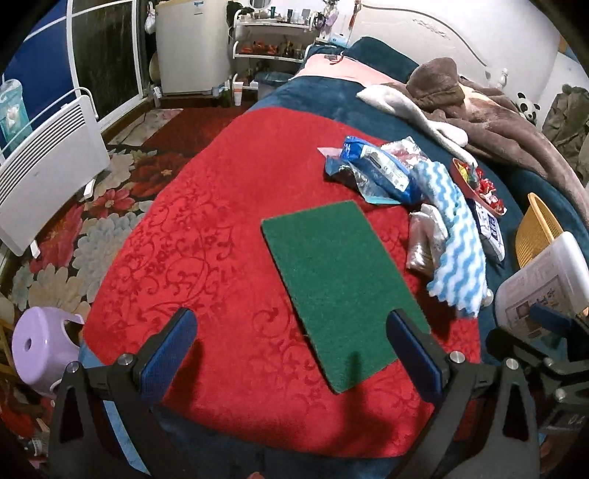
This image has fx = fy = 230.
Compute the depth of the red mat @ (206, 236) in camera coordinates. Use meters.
0.187 m
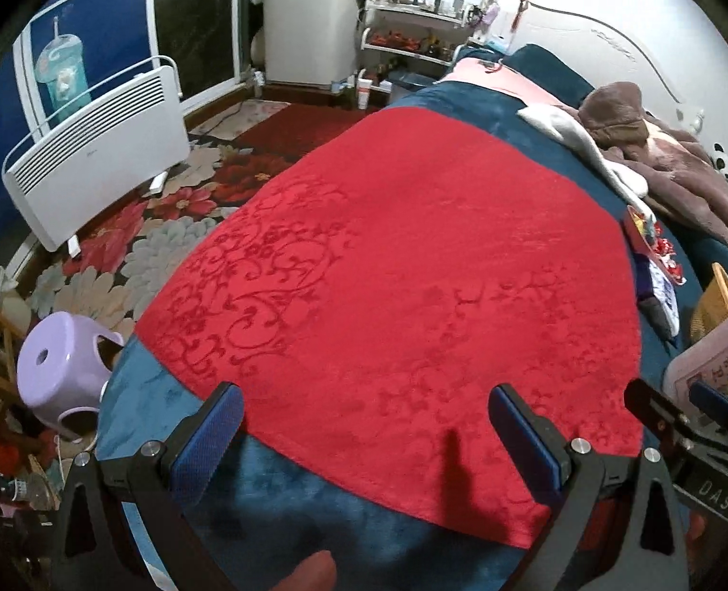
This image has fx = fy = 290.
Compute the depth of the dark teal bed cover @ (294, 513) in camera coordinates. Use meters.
0.105 m
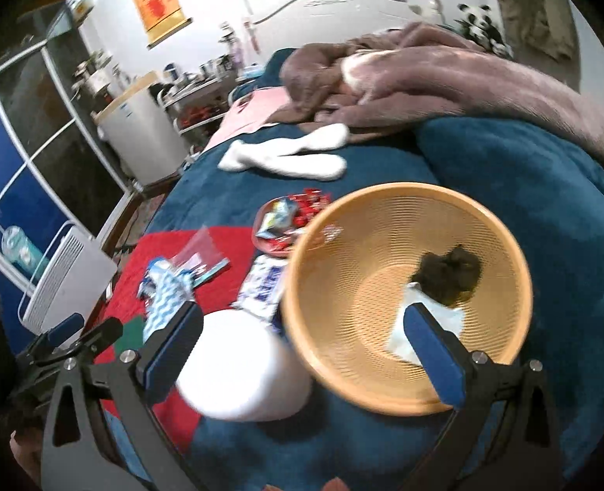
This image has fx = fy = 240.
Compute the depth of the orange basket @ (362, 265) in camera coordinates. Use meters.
0.336 m
